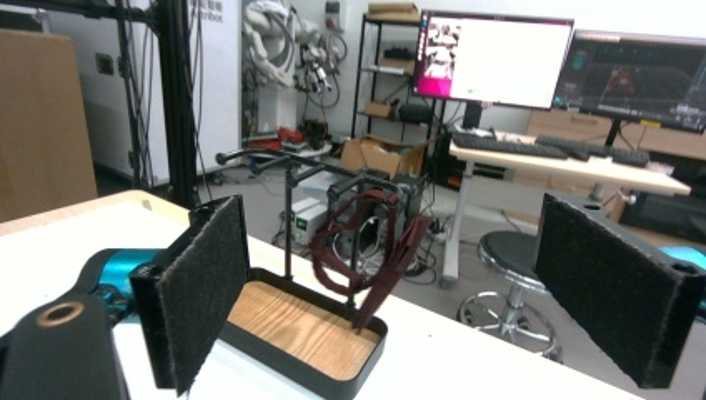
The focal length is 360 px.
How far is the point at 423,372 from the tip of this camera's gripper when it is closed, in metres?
0.321

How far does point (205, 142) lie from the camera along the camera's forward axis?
2335 mm

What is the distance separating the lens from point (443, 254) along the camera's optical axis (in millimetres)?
1942

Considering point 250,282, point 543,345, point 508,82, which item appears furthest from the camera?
point 508,82

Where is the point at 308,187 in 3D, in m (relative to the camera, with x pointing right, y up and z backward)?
(-0.319, 0.086, -2.643)

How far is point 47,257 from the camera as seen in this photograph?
1.615 ft

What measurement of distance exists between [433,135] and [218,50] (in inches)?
67.54

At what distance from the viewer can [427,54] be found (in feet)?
5.256

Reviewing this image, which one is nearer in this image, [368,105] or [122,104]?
[122,104]

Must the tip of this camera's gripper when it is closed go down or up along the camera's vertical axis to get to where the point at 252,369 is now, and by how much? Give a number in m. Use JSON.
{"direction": "down", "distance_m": 0.162}

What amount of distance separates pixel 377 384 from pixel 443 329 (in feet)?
0.411

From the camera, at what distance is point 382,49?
3242mm

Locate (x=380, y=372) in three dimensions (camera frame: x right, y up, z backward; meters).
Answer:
(0.028, -0.177, -0.369)

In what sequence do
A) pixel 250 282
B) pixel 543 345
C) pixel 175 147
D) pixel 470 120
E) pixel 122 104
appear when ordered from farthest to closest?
pixel 122 104 → pixel 470 120 → pixel 175 147 → pixel 543 345 → pixel 250 282

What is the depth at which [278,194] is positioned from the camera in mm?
2518

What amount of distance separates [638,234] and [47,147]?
3191mm

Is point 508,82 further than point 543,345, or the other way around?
point 508,82

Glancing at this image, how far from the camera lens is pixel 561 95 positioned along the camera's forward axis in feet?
5.260

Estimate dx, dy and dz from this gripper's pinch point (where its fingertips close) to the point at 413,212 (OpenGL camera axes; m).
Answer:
(0.319, -0.064, -1.833)

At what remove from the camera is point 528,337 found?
1.288m

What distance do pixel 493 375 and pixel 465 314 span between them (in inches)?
43.28

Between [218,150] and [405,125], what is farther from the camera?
[405,125]

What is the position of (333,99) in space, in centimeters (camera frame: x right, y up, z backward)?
(-18.2, 96.9, -350.5)

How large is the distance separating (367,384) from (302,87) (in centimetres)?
285.2

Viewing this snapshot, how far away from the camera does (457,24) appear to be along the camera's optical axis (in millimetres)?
1533

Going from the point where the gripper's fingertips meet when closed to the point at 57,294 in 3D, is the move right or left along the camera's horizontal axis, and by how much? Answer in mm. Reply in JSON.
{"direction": "left", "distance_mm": 360}

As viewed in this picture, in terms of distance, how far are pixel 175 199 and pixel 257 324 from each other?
1.277 meters
